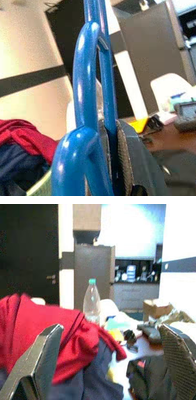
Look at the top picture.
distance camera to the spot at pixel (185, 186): 341 millimetres
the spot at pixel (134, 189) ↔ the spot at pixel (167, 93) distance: 1486 millimetres
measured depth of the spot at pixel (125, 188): 69 millimetres
